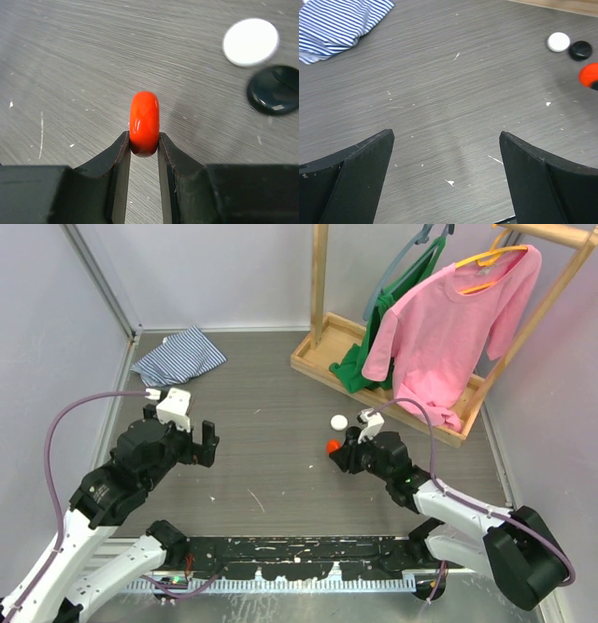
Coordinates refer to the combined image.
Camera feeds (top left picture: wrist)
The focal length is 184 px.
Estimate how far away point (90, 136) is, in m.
0.263
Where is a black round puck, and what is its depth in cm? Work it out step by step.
Position in the image: (274, 89)
Opposite edges: (272, 66), (272, 114)
Size in pixels = 114 - 66 = 48 px
Real size ≈ 4.6 cm
Depth = focal length × real size / size in pixels = 184 × 4.6 / 48 = 17.6 cm
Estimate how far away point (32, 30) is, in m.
0.379
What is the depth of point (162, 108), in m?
0.225
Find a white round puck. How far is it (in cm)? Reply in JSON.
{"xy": [251, 42], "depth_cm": 18.1}
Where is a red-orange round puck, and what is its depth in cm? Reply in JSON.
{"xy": [145, 122], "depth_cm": 11.9}
